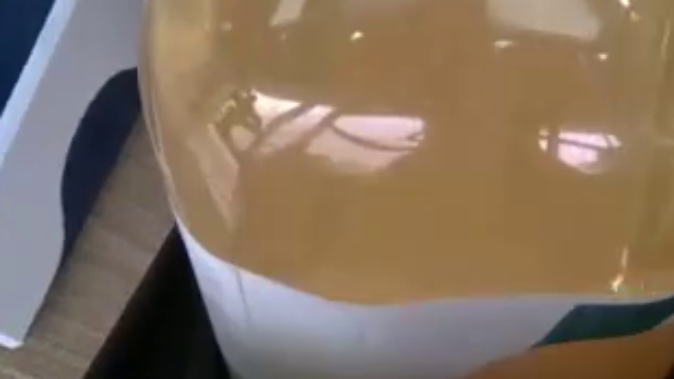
- Judging from the image, how far is the point at <232, 279> from the point at <62, 325> (inches)? Number only.
= 5.1
- In this picture, how far from the camera is the point at <3, 277> (inches)? Number only.
= 6.3
- farther from camera: the point at <147, 321> than the point at <232, 277>? Return a boolean.
= True
